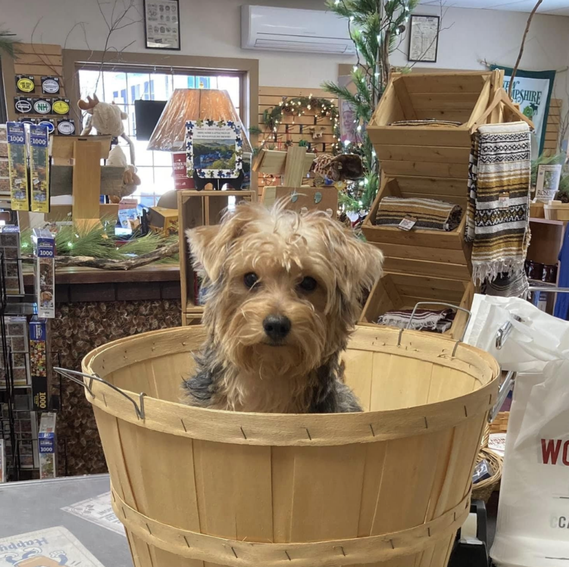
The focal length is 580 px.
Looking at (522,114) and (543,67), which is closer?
(522,114)

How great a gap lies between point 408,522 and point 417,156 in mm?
2377

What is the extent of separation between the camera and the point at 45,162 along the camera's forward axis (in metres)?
2.40

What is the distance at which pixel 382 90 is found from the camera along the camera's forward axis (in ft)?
12.0

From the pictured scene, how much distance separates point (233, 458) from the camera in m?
0.81

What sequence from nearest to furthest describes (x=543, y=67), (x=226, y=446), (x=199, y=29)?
(x=226, y=446) < (x=199, y=29) < (x=543, y=67)

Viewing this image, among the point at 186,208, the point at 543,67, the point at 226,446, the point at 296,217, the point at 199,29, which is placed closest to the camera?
the point at 226,446

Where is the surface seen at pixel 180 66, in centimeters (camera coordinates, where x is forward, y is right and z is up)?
(673, -121, 253)

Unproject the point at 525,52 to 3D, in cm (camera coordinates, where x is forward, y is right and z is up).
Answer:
(800, 334, 321)

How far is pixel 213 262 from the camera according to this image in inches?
50.8

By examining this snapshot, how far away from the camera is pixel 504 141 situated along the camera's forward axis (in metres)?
2.77

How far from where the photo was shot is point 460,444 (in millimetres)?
913

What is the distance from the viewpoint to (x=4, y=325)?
235 cm

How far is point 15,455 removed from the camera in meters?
2.52

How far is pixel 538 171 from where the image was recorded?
5.46 metres

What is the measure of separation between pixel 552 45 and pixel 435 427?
8808 millimetres

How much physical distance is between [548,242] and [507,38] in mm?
4293

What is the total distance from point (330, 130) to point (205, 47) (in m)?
1.82

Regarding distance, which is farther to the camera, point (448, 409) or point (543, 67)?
point (543, 67)

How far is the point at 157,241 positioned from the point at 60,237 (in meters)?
0.49

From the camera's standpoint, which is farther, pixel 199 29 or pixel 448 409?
pixel 199 29

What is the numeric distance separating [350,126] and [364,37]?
2.37m

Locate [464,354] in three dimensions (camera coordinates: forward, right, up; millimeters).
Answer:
(1240, 388, -153)
